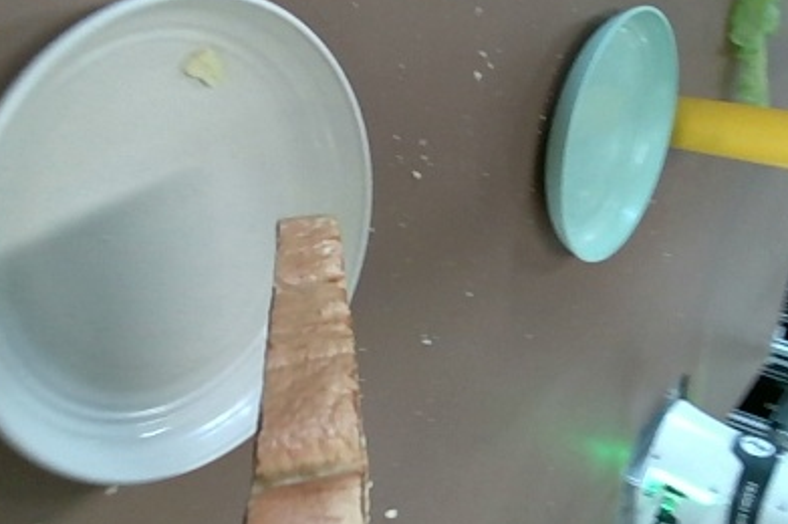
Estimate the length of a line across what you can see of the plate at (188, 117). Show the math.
True size ≈ 19.4 cm
Opposite edges: (6, 440), (297, 18)
Apparent size = √((297 − 6)² + (440 − 18)²) = 513 px
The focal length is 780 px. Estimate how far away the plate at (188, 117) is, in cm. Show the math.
Distance = focal length × true size / apparent size = 780 × 19.4 / 513 = 29.5 cm
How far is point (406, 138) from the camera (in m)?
0.433
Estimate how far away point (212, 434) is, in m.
0.353
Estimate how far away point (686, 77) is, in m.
0.743
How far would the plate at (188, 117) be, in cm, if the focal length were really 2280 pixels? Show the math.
Distance = focal length × true size / apparent size = 2280 × 19.4 / 513 = 86.2 cm
